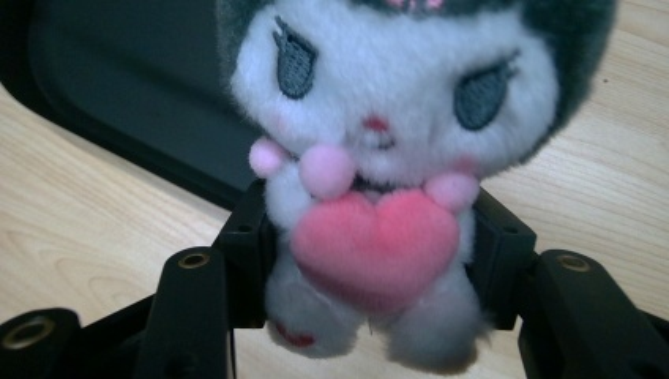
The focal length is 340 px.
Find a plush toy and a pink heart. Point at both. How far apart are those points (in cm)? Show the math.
Plush toy: pixel (404, 95), depth ≈ 6.1 cm
Pink heart: pixel (374, 248), depth ≈ 6.8 cm
Gap across the image ≈ 2.9 cm
Depth gap = 6.8 - 6.1 = 0.7 cm
Total distance = √(gap across the image² + depth gap²) = √(2.9² + 0.7²) = 3.0 cm
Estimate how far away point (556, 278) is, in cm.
6.3
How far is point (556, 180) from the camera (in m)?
0.194
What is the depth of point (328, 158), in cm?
6.7
